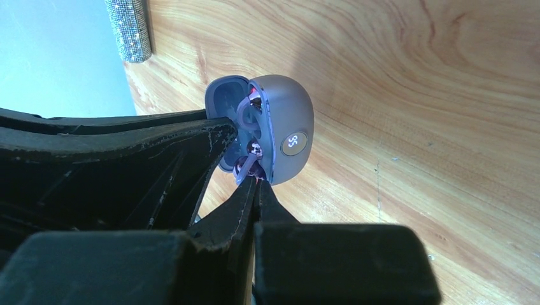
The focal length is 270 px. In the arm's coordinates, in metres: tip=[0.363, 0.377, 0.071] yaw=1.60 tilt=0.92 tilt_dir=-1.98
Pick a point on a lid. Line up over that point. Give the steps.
Lid: at (227, 90)
Spot straight below the gripper: (322, 151)
Error right in the image ≈ -0.024 m
Error up in the image ≈ 0.047 m
Image right, in the arm's axes = (cos(yaw), sin(yaw)) = (cos(1.60), sin(1.60)) = (-0.029, 1.000)
Image up, in the arm's axes = (-sin(yaw), cos(yaw)) = (-1.000, -0.029)
Move = error right * image right + error up * image up = -0.024 * (-0.029, 1.000) + 0.047 * (-1.000, -0.029) = (-0.046, -0.025) m
Target = tip + move = (0.363, 0.377) + (-0.046, -0.025) = (0.317, 0.352) m
Distance to move = sqrt((-0.046)^2 + (-0.025)^2) = 0.052 m
Lined up before the move (within 0.02 m)? 0.052 >= 0.02, so no
